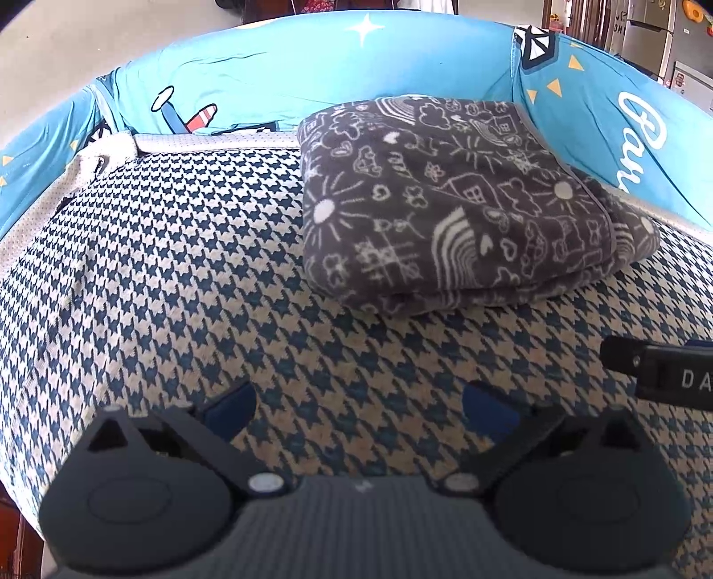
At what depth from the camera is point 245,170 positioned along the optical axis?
35.5 centimetres

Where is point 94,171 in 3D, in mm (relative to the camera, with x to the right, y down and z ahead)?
(-474, -240, 404)

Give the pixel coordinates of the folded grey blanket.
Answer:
[450,205]

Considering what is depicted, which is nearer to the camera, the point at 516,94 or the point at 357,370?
the point at 357,370

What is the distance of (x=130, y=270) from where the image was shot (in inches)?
10.65

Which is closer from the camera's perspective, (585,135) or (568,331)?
(568,331)

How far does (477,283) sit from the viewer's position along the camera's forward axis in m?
0.197

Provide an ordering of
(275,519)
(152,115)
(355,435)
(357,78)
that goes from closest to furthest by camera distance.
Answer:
(275,519), (355,435), (357,78), (152,115)

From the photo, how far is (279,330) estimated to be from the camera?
0.228 metres

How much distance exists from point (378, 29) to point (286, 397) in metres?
0.425

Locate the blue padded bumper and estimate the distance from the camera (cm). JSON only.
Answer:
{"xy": [276, 71], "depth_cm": 36.5}

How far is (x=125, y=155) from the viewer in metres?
0.418

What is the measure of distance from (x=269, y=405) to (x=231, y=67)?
474 millimetres

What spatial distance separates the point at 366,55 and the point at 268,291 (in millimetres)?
326

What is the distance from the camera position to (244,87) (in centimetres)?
38.6

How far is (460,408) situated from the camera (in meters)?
0.192

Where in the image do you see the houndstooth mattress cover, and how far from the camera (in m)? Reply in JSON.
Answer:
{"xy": [156, 276], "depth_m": 0.263}

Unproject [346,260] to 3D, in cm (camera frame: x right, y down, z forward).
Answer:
(-1.0, -2.8, 19.5)

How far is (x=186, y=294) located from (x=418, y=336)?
18.8cm

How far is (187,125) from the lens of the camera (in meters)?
0.438
